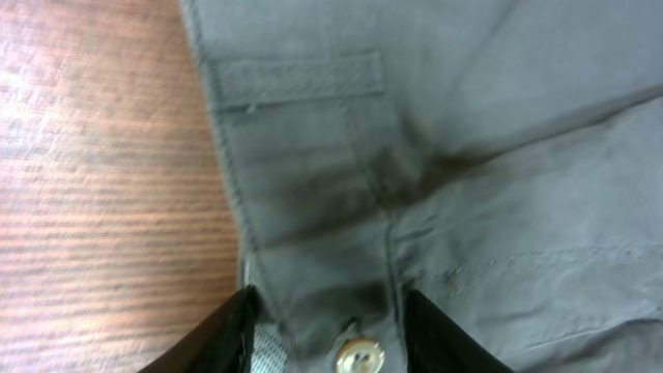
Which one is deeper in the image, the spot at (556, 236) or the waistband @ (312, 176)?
the spot at (556, 236)
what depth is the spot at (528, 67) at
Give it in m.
roughly 0.118 metres
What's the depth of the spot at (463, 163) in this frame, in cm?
roughly 11.6 centimetres
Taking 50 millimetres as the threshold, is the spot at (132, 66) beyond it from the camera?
yes
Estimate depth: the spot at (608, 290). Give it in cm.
roughly 15.2 centimetres
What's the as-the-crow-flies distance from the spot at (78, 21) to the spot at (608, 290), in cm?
roughly 21.7 centimetres
